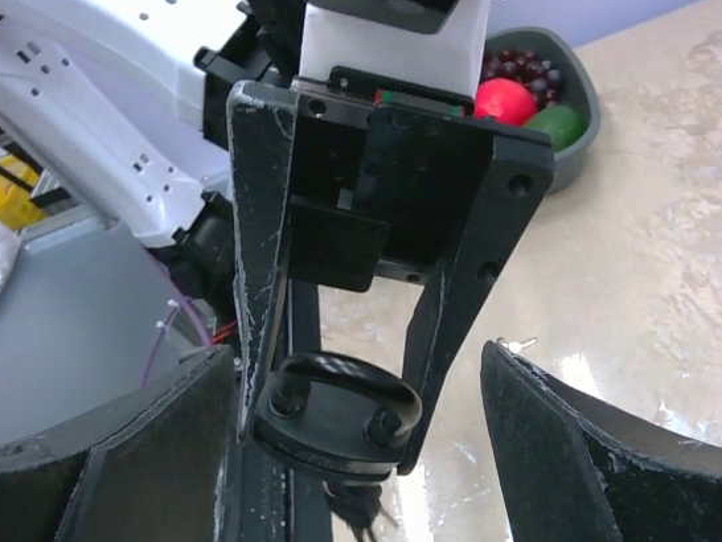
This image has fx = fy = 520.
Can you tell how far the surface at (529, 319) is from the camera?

Approximately 46.1 centimetres

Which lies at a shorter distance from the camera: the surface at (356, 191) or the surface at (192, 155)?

The surface at (356, 191)

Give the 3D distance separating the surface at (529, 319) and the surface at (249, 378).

Approximately 33.8 centimetres

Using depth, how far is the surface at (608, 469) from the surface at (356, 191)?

Approximately 14.1 centimetres

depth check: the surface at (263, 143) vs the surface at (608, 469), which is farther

The surface at (263, 143)

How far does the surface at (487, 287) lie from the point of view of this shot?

Approximately 18.1 centimetres

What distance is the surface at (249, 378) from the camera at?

Approximately 18.0 centimetres

